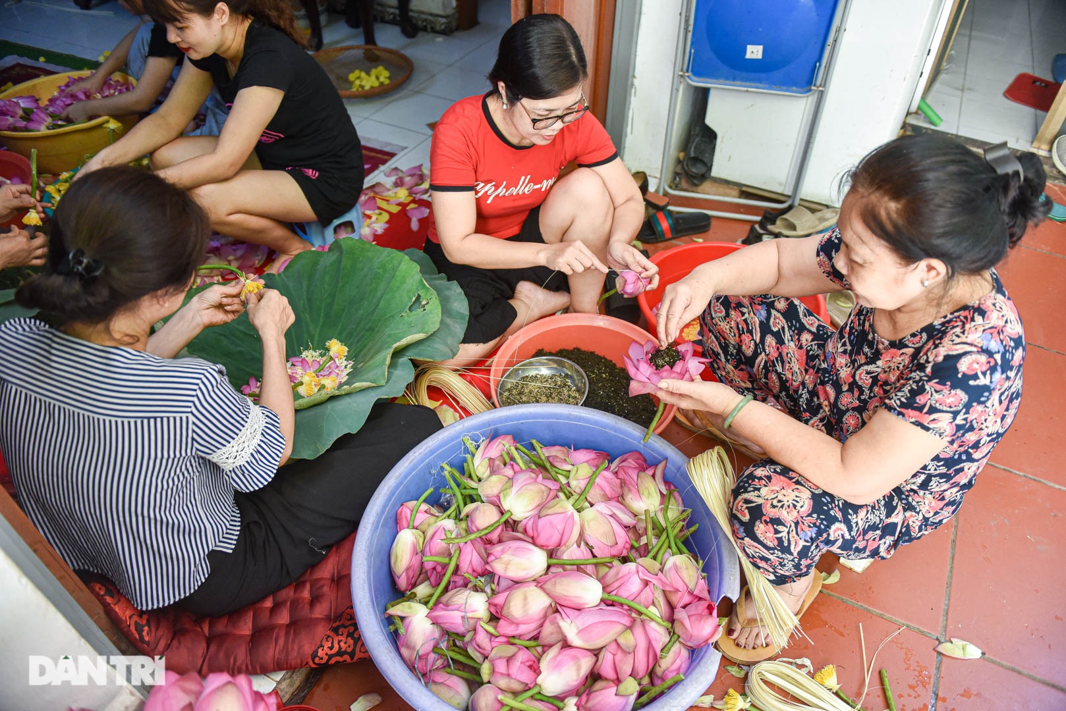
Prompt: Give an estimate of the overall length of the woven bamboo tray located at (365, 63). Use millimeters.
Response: 410mm

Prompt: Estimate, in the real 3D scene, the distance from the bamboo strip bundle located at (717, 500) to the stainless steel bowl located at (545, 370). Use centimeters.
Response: 54.5cm

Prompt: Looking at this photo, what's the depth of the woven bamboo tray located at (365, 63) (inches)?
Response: 126.1in

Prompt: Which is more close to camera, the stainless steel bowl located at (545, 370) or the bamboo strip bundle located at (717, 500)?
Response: The bamboo strip bundle

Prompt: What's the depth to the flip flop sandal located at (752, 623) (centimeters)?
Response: 129.0cm

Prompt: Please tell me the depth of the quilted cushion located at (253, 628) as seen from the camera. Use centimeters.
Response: 124.3cm

